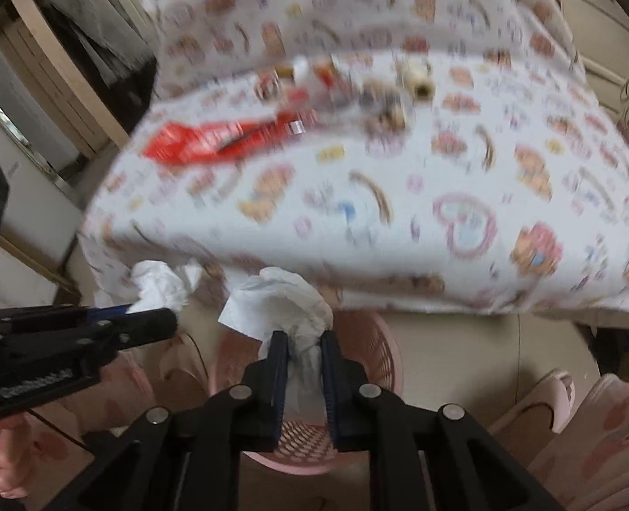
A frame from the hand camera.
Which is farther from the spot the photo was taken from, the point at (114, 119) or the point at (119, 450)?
point at (114, 119)
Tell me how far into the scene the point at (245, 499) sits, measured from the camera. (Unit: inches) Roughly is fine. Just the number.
15
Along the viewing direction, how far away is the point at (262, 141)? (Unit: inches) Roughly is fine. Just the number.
7
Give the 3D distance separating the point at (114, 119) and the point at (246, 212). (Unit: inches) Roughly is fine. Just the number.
22
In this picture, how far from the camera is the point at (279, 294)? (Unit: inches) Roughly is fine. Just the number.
5
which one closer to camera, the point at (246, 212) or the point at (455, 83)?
point at (246, 212)
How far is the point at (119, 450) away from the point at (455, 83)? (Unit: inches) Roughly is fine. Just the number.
12
